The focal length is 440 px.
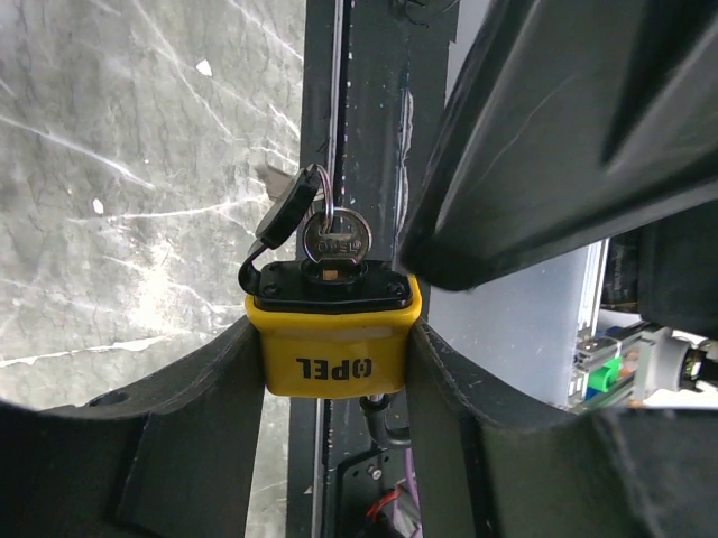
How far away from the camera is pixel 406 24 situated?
14.39 inches

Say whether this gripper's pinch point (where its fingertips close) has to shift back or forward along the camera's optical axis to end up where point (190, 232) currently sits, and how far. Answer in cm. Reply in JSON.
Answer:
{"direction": "forward", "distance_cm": 13.5}

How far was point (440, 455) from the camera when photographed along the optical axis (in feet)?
0.261

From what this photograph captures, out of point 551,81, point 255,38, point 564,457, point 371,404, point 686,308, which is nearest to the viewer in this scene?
point 564,457

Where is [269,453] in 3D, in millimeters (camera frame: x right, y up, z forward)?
(-72, -149, 358)

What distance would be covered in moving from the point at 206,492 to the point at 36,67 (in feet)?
0.788

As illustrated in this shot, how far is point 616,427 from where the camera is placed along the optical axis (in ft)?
0.107

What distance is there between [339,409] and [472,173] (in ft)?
1.182

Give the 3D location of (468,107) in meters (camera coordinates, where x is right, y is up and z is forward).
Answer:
(0.016, 0.024, 0.063)

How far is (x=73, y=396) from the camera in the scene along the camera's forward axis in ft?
0.841

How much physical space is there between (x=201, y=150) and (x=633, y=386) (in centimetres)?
95.2

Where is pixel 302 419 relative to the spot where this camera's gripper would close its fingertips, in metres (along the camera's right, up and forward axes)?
(-0.042, -0.109, 0.227)

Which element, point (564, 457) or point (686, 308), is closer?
point (564, 457)

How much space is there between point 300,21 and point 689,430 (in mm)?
340

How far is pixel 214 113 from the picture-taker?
0.280 m

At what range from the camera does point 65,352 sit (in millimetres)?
250

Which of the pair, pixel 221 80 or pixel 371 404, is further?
pixel 221 80

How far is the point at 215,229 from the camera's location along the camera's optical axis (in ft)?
0.968

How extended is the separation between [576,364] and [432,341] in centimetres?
71.5

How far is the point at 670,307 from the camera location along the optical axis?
860 mm

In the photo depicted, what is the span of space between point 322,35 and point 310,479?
0.371m

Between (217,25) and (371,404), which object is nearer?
(371,404)

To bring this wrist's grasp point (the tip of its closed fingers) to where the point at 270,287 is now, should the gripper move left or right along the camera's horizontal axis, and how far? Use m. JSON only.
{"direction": "left", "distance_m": 0.018}

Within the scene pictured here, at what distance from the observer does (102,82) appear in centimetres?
23.8

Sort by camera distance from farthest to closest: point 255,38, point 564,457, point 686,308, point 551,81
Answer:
point 686,308 > point 255,38 > point 551,81 > point 564,457

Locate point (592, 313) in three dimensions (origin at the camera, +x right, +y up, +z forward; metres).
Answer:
(0.396, -0.070, 0.735)

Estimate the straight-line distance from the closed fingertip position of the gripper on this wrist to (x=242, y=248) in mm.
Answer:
180
